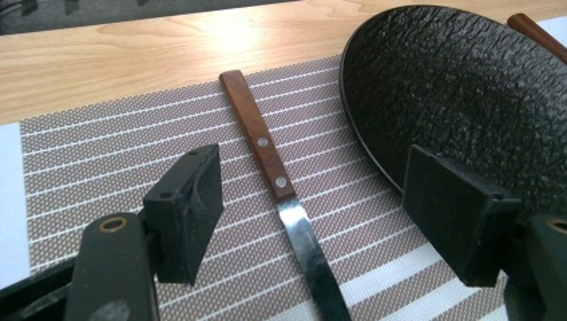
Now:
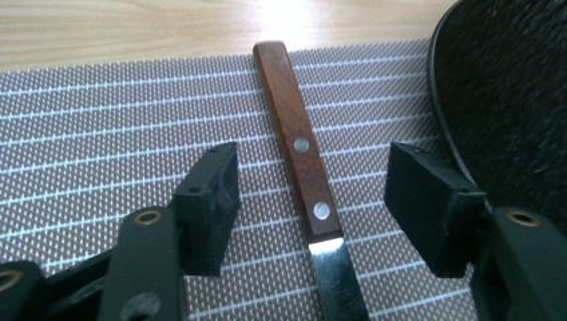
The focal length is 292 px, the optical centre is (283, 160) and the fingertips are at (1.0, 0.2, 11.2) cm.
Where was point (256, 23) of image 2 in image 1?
[215, 51]
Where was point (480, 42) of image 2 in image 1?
[375, 55]
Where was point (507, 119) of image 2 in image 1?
[395, 108]
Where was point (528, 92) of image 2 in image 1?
[409, 87]
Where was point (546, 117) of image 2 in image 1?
[421, 103]
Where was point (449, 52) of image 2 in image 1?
[354, 67]
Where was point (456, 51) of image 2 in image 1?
[359, 65]
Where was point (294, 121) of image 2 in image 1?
[256, 126]
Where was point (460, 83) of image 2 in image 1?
[363, 87]
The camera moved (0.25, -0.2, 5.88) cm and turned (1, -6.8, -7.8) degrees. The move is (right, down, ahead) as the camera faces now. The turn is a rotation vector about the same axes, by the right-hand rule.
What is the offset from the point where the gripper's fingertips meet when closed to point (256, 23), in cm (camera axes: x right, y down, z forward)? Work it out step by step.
Match in image 1: (215, 51)
Lens distortion: small
Without the rotation = (215, 51) rotated by (-1, 6.8, 7.8) degrees = (266, 53)
Disparity in y = 53 − 23 = 30 px
Pixels from centre = 53 − 160 = -107 px
Depth = (focal length × move down − pixels from centre × move ahead) ÷ disparity = (292 × (-0.2) − (-107) × 5.88) ÷ 30 = (-58.4 − (-629.16)) ÷ 30 = 570.76 ÷ 30 = 19.0 cm
Right of the camera = (x − centre x) × depth ÷ focal length = (256 − 283) × 19.0 ÷ 292 = -1.8 cm
Down from the camera = (y − centre y) × depth ÷ focal length = (23 − 160) × 19.0 ÷ 292 = -8.9 cm
From the fingertips = (right, down, depth) − fingertips = (-1.8, -8.9, 19.0) − (1.0, 0.2, 11.2) = (-2.8, -9.1, 7.8) cm
Between the fingers? no
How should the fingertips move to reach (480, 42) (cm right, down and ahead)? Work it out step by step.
Match in image 1: (375, 55)
Lens distortion: small
Without the rotation = (375, 55) rotated by (-1, 6.8, 7.8) degrees = (428, 72)
Disparity in x = 428 − 480 = -52 px
Pixels from centre = 428 − 283 = 145 px
Depth = (focal length × move right − pixels from centre × move ahead) ÷ disparity = (292 × 0.25 − 145 × 5.88) ÷ (-52) = (73 − 852.6) ÷ (-52) = -779.6 ÷ (-52) = 15.0 cm
Right of the camera ≈ 10.3 cm
Down from the camera ≈ -6.2 cm
From the fingertips = (right, down, depth) − fingertips = (10.3, -6.2, 15.0) − (1.0, 0.2, 11.2) = (9.3, -6.4, 3.8) cm
Between the fingers? no
